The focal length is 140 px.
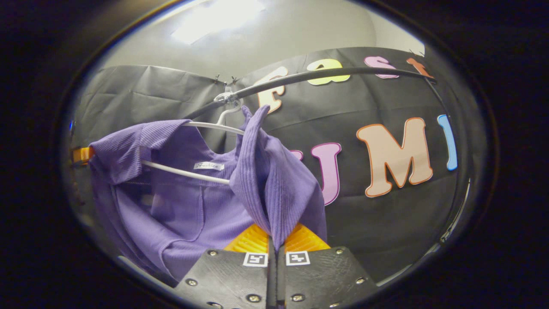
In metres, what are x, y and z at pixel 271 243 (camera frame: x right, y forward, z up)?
(-0.003, 0.085, -0.074)

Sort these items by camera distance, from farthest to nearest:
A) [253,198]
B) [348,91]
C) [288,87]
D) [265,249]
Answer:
[288,87], [348,91], [253,198], [265,249]

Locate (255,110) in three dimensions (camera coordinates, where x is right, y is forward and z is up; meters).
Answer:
(-0.120, 0.776, 0.320)

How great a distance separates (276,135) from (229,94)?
434 mm

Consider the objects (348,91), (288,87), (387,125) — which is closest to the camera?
(387,125)

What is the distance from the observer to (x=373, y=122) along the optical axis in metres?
0.434

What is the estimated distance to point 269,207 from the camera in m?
0.103

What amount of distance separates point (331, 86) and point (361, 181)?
529mm

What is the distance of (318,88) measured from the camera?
0.597 metres

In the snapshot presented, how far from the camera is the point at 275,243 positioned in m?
0.084

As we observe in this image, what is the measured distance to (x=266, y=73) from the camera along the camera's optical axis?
0.828m

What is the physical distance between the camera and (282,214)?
102 mm

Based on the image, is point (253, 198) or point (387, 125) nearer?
point (253, 198)

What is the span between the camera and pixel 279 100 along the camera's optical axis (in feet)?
2.260

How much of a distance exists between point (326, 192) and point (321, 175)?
3.38 inches

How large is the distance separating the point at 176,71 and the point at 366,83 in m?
1.172

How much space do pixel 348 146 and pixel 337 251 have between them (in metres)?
0.505

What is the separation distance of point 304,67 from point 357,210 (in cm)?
93.1

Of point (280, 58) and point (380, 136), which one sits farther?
point (280, 58)

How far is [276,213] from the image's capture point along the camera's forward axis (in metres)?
0.100

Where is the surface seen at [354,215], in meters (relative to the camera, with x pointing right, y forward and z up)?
(0.316, 0.444, -0.261)

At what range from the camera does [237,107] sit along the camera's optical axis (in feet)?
0.843

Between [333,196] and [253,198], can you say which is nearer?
[253,198]
